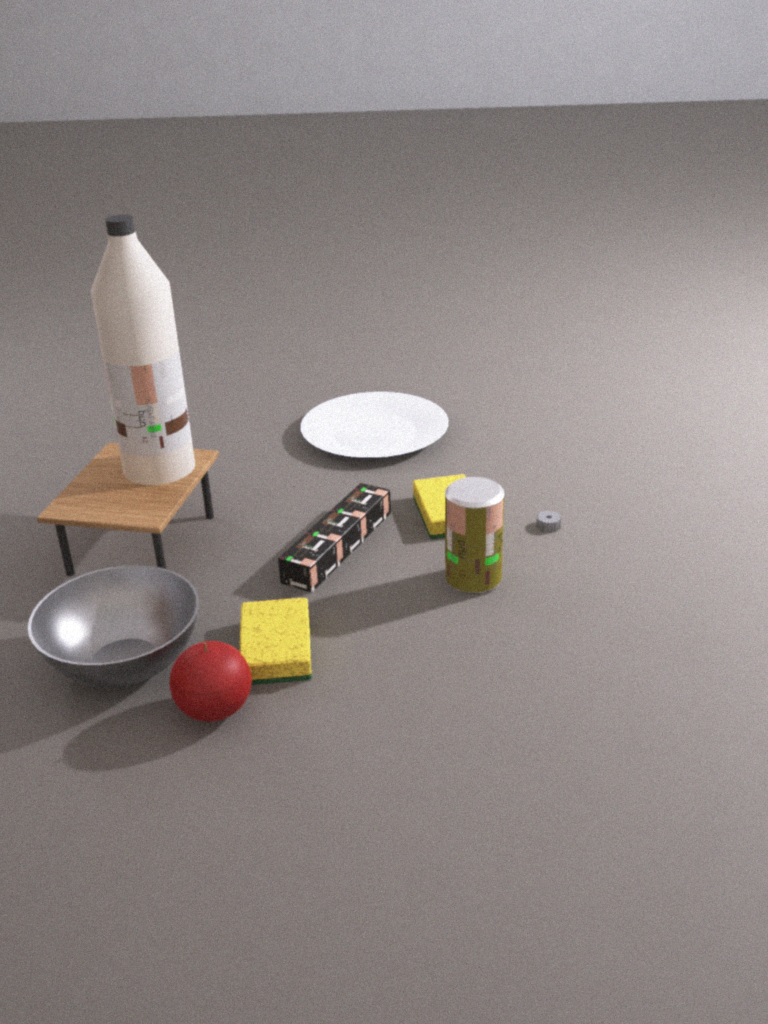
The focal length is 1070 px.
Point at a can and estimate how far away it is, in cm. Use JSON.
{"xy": [474, 534], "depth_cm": 118.5}
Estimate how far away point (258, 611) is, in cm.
117.0
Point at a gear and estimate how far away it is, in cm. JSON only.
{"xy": [548, 521], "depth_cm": 133.5}
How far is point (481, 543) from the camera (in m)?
1.192
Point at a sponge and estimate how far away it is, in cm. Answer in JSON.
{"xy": [276, 640], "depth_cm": 112.4}
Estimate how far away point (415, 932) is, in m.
0.841
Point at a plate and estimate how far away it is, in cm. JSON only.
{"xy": [374, 424], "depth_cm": 161.1}
